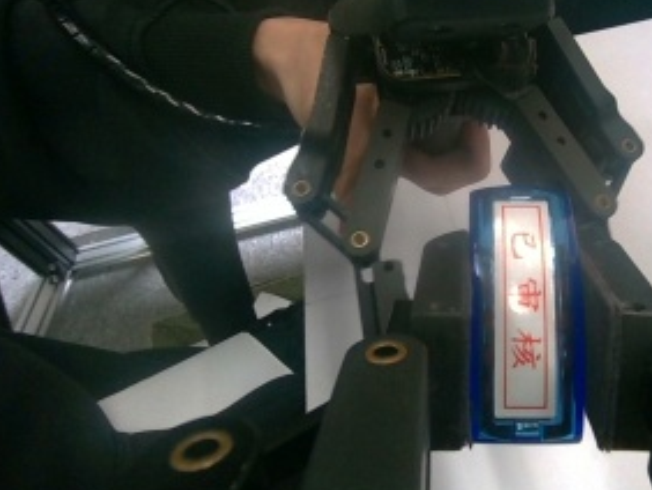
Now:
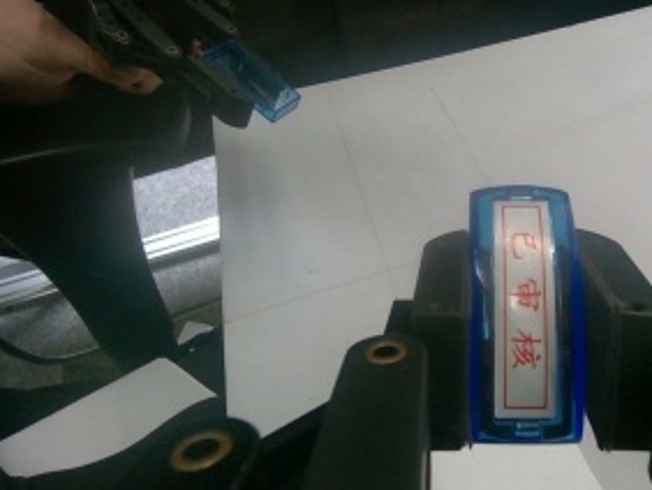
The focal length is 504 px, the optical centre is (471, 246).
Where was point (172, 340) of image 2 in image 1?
[252, 313]
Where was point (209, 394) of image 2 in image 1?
[286, 371]
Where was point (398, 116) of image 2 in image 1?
hidden
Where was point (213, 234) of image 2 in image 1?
[288, 210]
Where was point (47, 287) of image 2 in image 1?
[142, 250]
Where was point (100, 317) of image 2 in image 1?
[189, 287]
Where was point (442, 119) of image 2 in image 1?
hidden
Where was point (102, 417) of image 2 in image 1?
[191, 383]
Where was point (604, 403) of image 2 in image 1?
on the gripper
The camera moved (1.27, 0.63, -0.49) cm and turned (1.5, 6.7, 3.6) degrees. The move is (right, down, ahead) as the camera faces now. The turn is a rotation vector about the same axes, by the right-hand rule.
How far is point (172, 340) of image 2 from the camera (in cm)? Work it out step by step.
Same point in image 1: (252, 313)
Lens distortion: small
With the camera's turn undone = (252, 313) rotated by (-1.5, -6.7, -3.6) degrees = (182, 347)
Parallax in x = 182 − 172 = 10 px
Pixels from centre = 182 − 471 = -289 px
Depth = (focal length × move right − pixels from centre × move ahead) / parallax = (504 × 1.27 − (-289) × (-0.49)) / 10 = (640.08 − 141.61) / 10 = 498.47 / 10 = 49.8 cm
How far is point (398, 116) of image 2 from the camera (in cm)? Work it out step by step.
Same point in image 1: hidden, so can't triangulate
Depth ≈ 44.6 cm
